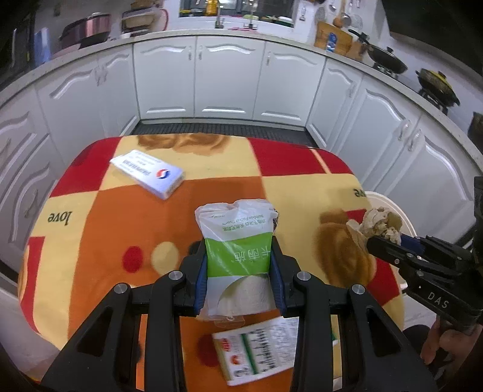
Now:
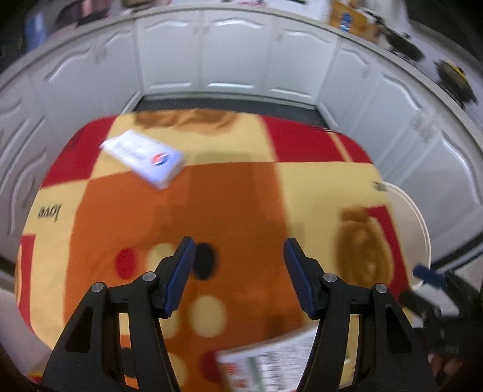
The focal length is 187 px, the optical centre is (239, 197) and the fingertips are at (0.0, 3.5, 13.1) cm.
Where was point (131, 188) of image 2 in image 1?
[137, 198]
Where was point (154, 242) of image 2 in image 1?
[158, 242]
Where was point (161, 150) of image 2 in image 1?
[163, 166]
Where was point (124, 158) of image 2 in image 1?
[131, 173]
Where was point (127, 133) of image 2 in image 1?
[132, 152]
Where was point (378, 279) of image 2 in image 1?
[359, 272]
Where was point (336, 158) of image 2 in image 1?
[316, 171]
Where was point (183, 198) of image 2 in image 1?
[183, 206]
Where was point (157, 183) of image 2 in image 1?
[161, 194]
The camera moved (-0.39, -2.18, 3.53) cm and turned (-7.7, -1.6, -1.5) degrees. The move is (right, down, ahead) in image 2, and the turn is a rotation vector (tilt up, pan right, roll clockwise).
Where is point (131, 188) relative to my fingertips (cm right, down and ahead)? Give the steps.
Match in image 1: (137, 198)
Lens distortion: too large to triangulate
Depth: about 19.2 cm
Right of the camera: about -12.6 cm
Down from the camera: about -1.0 cm
Offset = (right, down, depth) - fingertips = (-12.6, -1.0, 19.2) - (0.0, 3.5, 13.1) = (-12.6, -4.5, 6.1) cm
Would closing now pinch that exact spot? no
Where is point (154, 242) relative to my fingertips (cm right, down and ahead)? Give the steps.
Match in image 1: (158, 242)
Lens distortion: small
Corrected for the turn = (158, 242) rotated by (7.7, 1.6, 1.5) degrees = (165, 214)
Disparity in y = 214 - 242 = -28 px
Pixels from centre = 214 - 197 = 17 px
Depth = (focal length * move down - pixels from centre * move ahead) / disparity = (187 * (-2.18) - 17 * 3.53) / (-28) = (-407.66 - 60.01) / (-28) = -467.67 / (-28) = 16.7 cm
Right of the camera: about -8.4 cm
Down from the camera: about 4.5 cm
Offset = (right, down, depth) - fingertips = (-8.4, 4.5, 16.7) - (0.0, 3.5, 13.1) = (-8.4, 1.0, 3.6) cm
Would closing now pinch that exact spot? no
